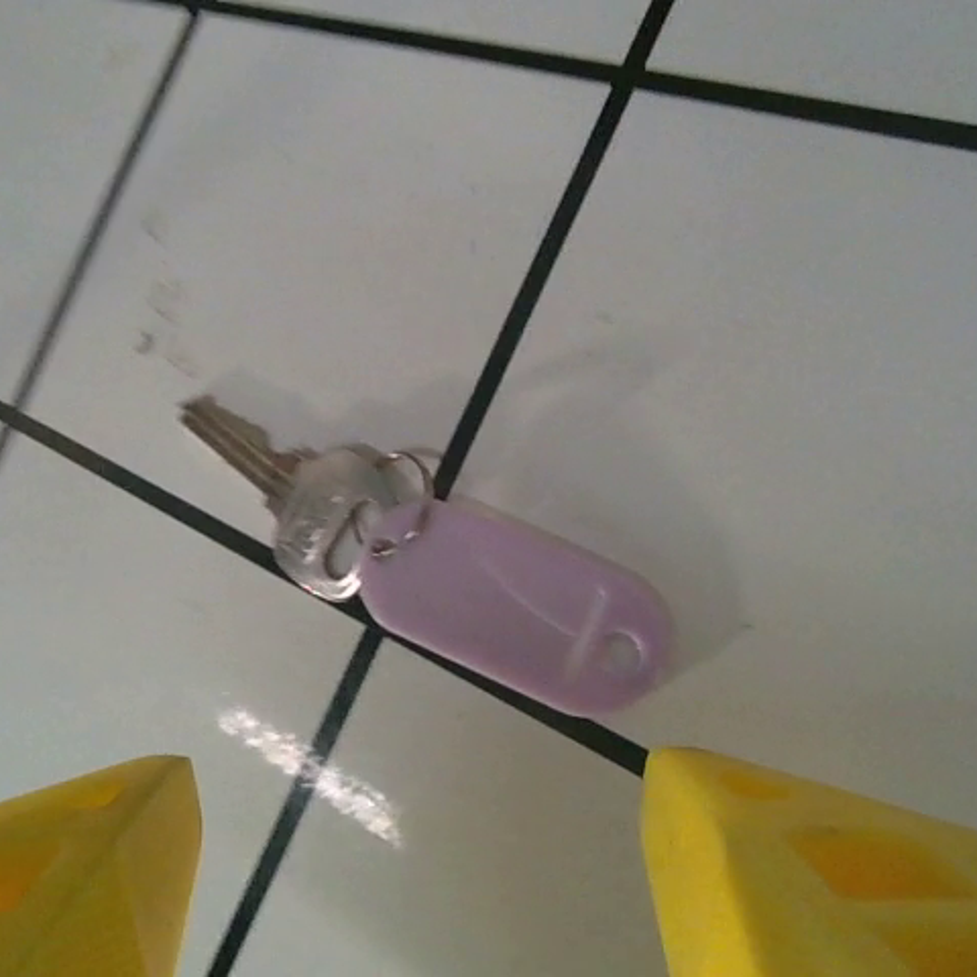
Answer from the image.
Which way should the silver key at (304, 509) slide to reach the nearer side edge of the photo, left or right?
Left.
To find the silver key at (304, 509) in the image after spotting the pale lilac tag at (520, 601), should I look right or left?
Left.
